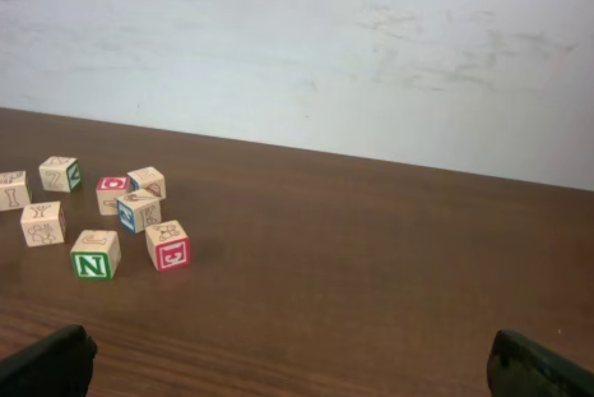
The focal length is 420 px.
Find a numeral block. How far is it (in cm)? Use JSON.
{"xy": [166, 235], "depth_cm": 36.4}
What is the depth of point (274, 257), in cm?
40.1
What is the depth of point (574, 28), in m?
0.502
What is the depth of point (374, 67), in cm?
56.2
